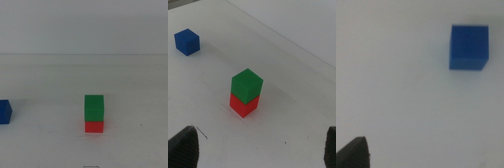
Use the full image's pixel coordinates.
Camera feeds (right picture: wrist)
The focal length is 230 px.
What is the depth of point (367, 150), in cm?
11.6
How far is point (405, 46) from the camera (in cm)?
36.2
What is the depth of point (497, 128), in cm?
32.8
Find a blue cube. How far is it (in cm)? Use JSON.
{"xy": [469, 46], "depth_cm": 30.0}
